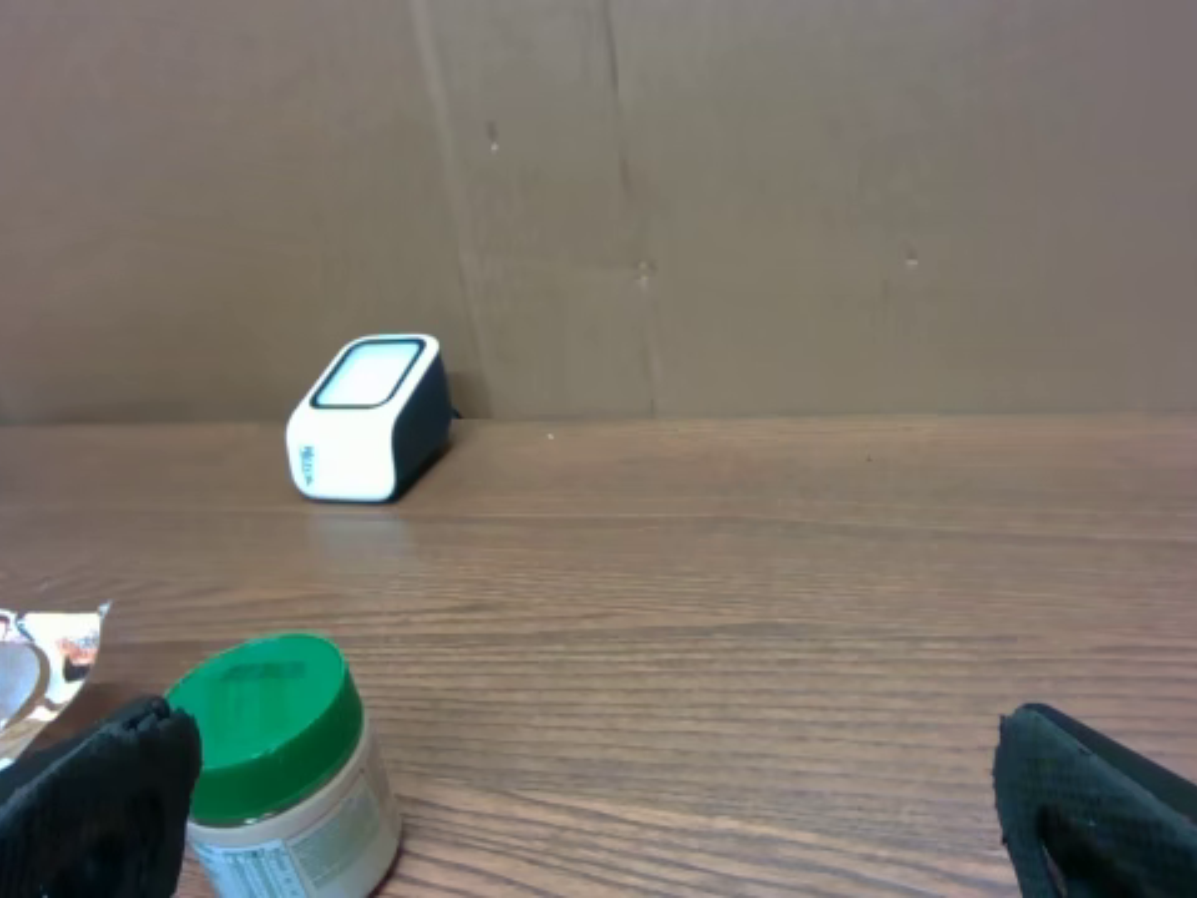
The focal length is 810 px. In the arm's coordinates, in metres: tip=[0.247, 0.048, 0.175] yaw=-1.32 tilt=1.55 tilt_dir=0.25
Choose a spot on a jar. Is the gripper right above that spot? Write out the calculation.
Jar: at (295, 826)
Spot straight below the gripper: below the image
Offset right in the image ≈ -0.121 m
Offset up in the image ≈ 0.111 m
Image right, in the arm's axes = (cos(yaw), sin(yaw)) = (cos(-1.32), sin(-1.32)) = (0.248, -0.969)
Image up, in the arm's axes = (-sin(yaw), cos(yaw)) = (0.969, 0.248)
Move = offset right × image right + offset up × image up = -0.121 × (0.248, -0.969) + 0.111 × (0.969, 0.248) = (0.078, 0.145) m
New position = tip + move = (0.247, 0.048) + (0.078, 0.145) = (0.325, 0.193) m
Length of the move = √(0.078² + 0.145²) = 0.165 m
Lined up (within 0.02 m)? 0.165 ≥ 0.02, so no
